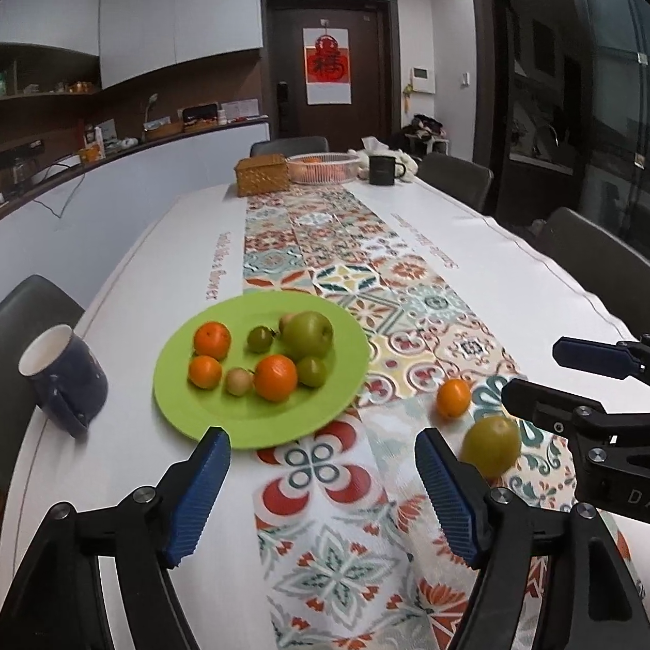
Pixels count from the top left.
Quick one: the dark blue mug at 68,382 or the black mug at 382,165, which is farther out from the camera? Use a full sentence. Depth comparison of the black mug at 382,165 and the dark blue mug at 68,382: the farther is the black mug.
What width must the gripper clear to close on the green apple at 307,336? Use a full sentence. The physical width of the green apple at 307,336 comes out to 4.8 cm.
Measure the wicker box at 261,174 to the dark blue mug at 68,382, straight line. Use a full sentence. The wicker box at 261,174 and the dark blue mug at 68,382 sit about 80.2 cm from each other.
